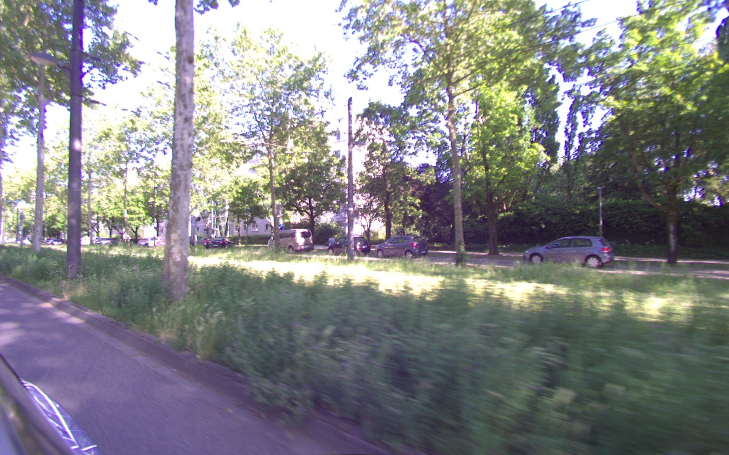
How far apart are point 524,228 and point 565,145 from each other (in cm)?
686

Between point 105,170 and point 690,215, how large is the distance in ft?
184

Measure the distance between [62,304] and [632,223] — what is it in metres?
30.6

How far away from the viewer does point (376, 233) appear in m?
59.6

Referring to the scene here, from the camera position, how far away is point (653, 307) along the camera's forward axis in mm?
6886

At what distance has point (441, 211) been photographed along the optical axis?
39069 mm

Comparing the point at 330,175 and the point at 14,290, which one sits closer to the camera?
the point at 14,290

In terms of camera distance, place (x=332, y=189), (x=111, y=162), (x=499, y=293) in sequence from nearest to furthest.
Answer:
(x=499, y=293) → (x=332, y=189) → (x=111, y=162)

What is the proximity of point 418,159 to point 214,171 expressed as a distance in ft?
156

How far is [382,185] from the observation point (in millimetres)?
30722

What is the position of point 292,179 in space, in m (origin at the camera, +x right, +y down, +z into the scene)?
(-6.25, -4.22, 35.59)

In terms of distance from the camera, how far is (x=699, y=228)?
76.4ft

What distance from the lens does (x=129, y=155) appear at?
38.8m

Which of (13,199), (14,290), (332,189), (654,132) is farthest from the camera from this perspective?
(13,199)

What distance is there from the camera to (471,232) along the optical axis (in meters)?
33.6

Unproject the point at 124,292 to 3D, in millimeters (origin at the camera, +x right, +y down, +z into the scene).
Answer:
(-5088, 1410, 8236)

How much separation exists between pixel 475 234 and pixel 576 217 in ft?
26.8

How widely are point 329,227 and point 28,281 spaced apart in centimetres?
4185

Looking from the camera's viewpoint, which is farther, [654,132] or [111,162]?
[111,162]

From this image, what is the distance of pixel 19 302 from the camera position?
8.72 meters

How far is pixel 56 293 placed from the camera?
875 centimetres

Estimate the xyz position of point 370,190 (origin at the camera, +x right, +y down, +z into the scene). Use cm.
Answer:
(91, -290, 3144)

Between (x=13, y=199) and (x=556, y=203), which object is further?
(x=13, y=199)
